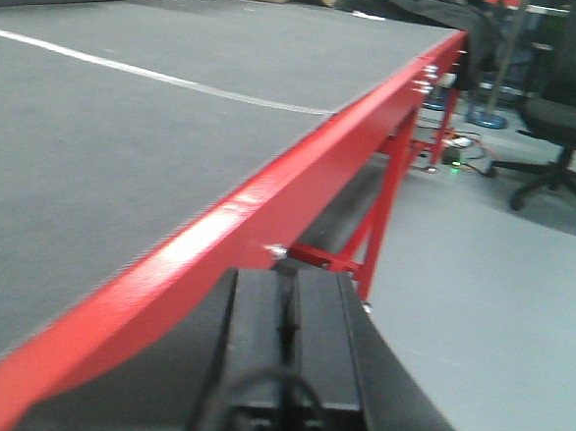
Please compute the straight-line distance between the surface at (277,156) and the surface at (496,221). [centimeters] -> Looks like 264.0 centimeters.
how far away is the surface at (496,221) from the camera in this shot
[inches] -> Roughly 112.3 inches.
